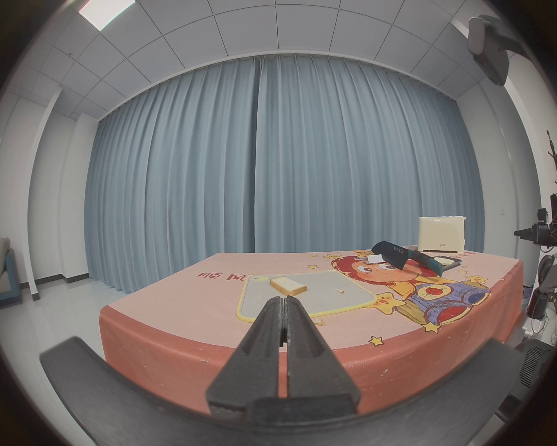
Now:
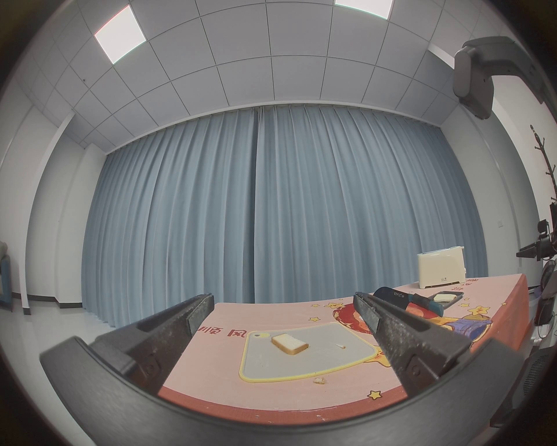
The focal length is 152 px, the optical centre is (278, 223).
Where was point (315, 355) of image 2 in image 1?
[313, 297]
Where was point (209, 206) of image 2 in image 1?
[208, 160]
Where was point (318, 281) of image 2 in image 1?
[317, 236]
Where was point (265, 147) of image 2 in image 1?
[267, 98]
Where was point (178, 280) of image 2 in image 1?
[180, 236]
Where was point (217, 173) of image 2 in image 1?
[215, 125]
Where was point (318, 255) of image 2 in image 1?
[319, 210]
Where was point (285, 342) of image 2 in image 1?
[284, 284]
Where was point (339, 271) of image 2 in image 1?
[339, 228]
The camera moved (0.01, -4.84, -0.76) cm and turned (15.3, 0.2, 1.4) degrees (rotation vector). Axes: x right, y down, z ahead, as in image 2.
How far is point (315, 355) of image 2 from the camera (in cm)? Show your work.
Same point in image 1: (313, 297)
Lens distortion: too large to triangulate
Estimated depth: about 23.4 cm
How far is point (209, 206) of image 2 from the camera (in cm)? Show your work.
Same point in image 1: (208, 160)
Lens distortion: too large to triangulate
Estimated depth: about 134.6 cm
